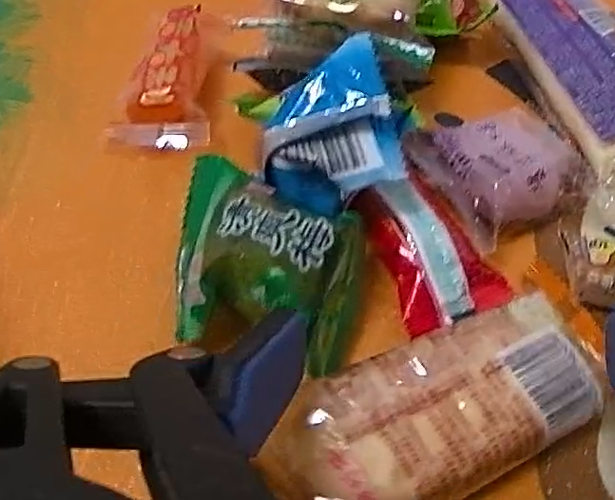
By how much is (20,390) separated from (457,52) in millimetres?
255

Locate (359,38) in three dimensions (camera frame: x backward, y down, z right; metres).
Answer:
(-0.203, -0.062, 0.015)

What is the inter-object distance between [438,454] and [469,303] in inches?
2.31

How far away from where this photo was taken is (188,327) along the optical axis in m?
0.186

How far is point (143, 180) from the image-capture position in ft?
0.785

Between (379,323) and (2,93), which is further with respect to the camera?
(2,93)

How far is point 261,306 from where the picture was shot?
0.180 meters

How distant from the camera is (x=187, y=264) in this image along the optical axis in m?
0.190

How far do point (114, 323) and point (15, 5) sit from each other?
18.6cm

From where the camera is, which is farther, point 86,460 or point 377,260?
point 377,260

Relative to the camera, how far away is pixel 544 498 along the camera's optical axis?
0.173 metres

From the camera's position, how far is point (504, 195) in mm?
214

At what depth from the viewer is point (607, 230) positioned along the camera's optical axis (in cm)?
23.7

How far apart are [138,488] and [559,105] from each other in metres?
0.204

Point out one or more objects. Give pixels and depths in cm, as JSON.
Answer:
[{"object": "puffy green bag", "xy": [266, 269], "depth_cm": 17.8}, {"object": "folded blue bag", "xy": [328, 117], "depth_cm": 19.5}, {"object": "bench", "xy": [19, 164], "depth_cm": 23.9}, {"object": "thin orange bar", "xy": [166, 79], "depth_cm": 24.1}]

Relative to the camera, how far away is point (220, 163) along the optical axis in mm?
204

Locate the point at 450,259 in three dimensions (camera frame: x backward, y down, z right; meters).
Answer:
(-0.206, 0.003, 0.042)

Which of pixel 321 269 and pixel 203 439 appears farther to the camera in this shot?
pixel 321 269
